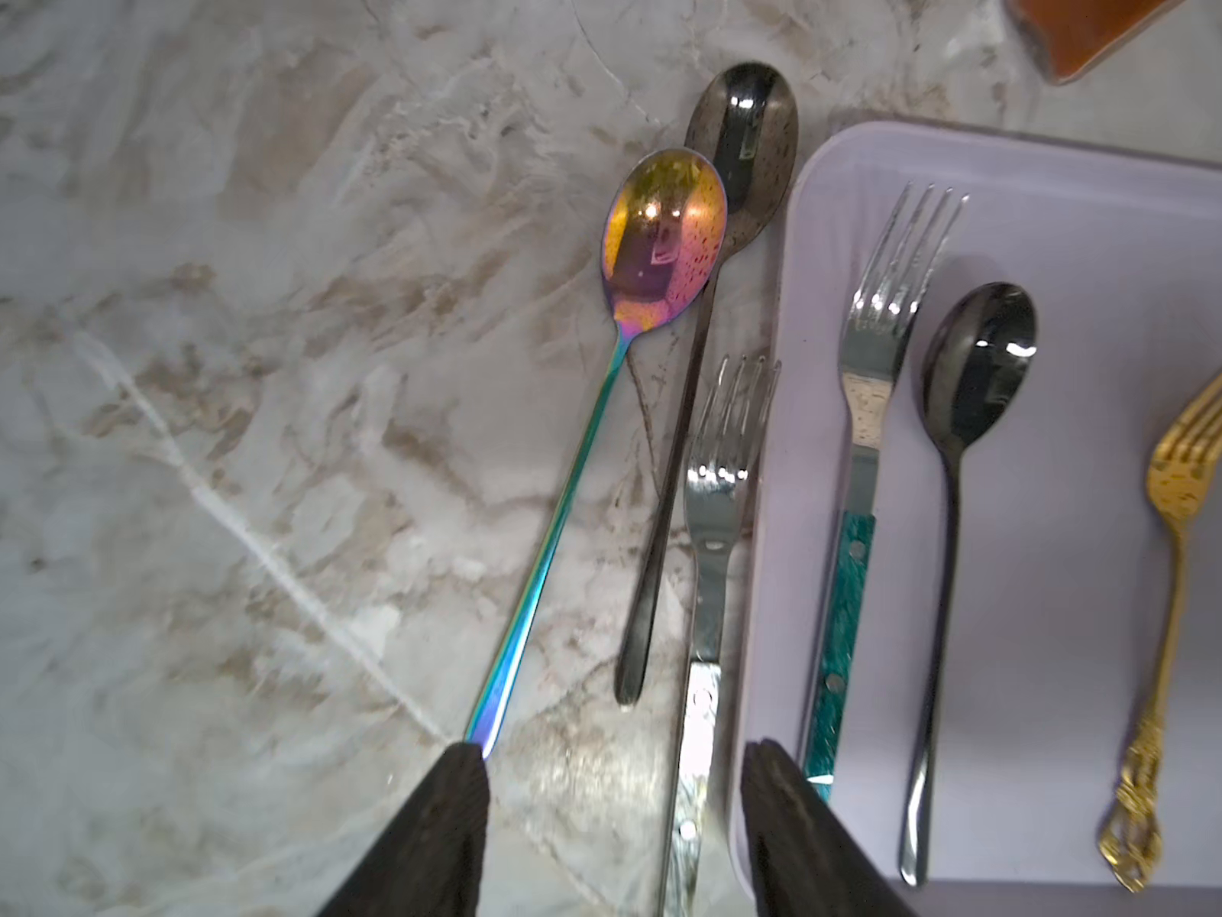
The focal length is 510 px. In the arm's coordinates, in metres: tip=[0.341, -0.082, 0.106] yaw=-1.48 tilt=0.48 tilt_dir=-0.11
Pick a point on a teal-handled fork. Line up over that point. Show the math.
Teal-handled fork: at (861, 446)
Spot straight below the gripper: (595, 621)
Offset right in the image ≈ 0.099 m
Offset up in the image ≈ 0.059 m
Image right, in the arm's axes = (cos(yaw), sin(yaw)) = (cos(-1.48), sin(-1.48)) = (0.091, -0.996)
Image up, in the arm's axes = (-sin(yaw), cos(yaw)) = (0.996, 0.091)
Move = offset right × image right + offset up × image up = 0.099 × (0.091, -0.996) + 0.059 × (0.996, 0.091) = (0.068, -0.093) m
Goal = tip + move = (0.341, -0.082) + (0.068, -0.093) = (0.409, -0.175) m
Distance to move = √(0.068² + (-0.093)²) = 0.115 m
Already lined up (within 0.02 m)? 0.115 ≥ 0.02, so no
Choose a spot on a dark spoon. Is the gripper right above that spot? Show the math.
Dark spoon: at (746, 137)
Spot straight below the gripper: (595, 621)
Offset right in the image ≈ 0.050 m
Offset up in the image ≈ 0.157 m
Image right, in the arm's axes = (cos(yaw), sin(yaw)) = (cos(-1.48), sin(-1.48)) = (0.091, -0.996)
Image up, in the arm's axes = (-sin(yaw), cos(yaw)) = (0.996, 0.091)
Move = offset right × image right + offset up × image up = 0.050 × (0.091, -0.996) + 0.157 × (0.996, 0.091) = (0.161, -0.036) m
Goal = tip + move = (0.341, -0.082) + (0.161, -0.036) = (0.502, -0.118) m
Distance to move = √(0.161² + (-0.036)²) = 0.165 m
Lined up (within 0.02 m)? 0.165 ≥ 0.02, so no
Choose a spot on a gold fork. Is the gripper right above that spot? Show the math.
Gold fork: at (1186, 477)
Spot straight below the gripper: (595, 621)
Offset right in the image ≈ 0.232 m
Offset up in the image ≈ 0.048 m
Image right, in the arm's axes = (cos(yaw), sin(yaw)) = (cos(-1.48), sin(-1.48)) = (0.091, -0.996)
Image up, in the arm's axes = (-sin(yaw), cos(yaw)) = (0.996, 0.091)
Move = offset right × image right + offset up × image up = 0.232 × (0.091, -0.996) + 0.048 × (0.996, 0.091) = (0.069, -0.227) m
Goal = tip + move = (0.341, -0.082) + (0.069, -0.227) = (0.410, -0.309) m
Distance to move = √(0.069² + (-0.227)²) = 0.237 m
Lined up (within 0.02 m)? 0.237 ≥ 0.02, so no
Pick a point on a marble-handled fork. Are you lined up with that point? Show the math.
Marble-handled fork: at (714, 494)
Spot straight below the gripper: (595, 621)
Offset right in the image ≈ 0.044 m
Offset up in the image ≈ 0.043 m
Image right, in the arm's axes = (cos(yaw), sin(yaw)) = (cos(-1.48), sin(-1.48)) = (0.091, -0.996)
Image up, in the arm's axes = (-sin(yaw), cos(yaw)) = (0.996, 0.091)
Move = offset right × image right + offset up × image up = 0.044 × (0.091, -0.996) + 0.043 × (0.996, 0.091) = (0.047, -0.040) m
Goal = tip + move = (0.341, -0.082) + (0.047, -0.040) = (0.388, -0.122) m
Distance to move = √(0.047² + (-0.040)²) = 0.062 m
Lined up (within 0.02 m)? 0.062 ≥ 0.02, so no
